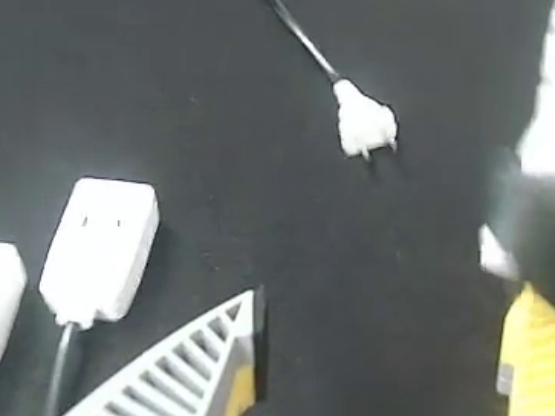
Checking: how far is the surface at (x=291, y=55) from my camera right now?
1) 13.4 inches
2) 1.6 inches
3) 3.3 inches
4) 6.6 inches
1

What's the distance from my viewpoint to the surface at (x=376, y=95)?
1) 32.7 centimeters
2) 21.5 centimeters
1

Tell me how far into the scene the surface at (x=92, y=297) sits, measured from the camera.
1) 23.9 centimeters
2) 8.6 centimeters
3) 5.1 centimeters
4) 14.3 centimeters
1

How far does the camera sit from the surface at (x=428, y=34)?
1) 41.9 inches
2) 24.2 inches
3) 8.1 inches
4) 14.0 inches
4

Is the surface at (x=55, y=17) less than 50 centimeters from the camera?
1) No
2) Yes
2

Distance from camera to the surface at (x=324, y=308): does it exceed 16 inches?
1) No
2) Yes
1

